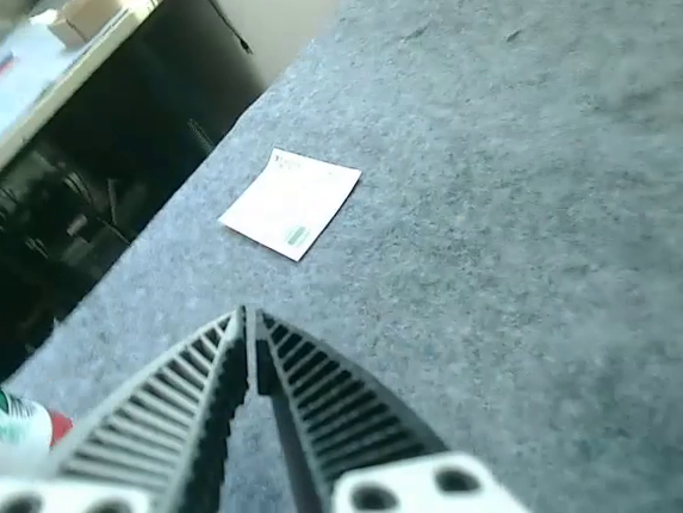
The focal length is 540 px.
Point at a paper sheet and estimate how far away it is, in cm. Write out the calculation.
Position in the image: (289, 204)
Edges: (258, 241), (320, 161)
Size in pixels = √((320 - 258)² + (241 - 161)²) = 101 px
Real size ≈ 6.4 cm
Distance = focal length · real size / size in pixels = 540 · 6.4 / 101 = 34.2 cm
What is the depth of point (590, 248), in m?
0.207
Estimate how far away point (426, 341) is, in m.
0.220
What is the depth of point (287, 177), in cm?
34.3
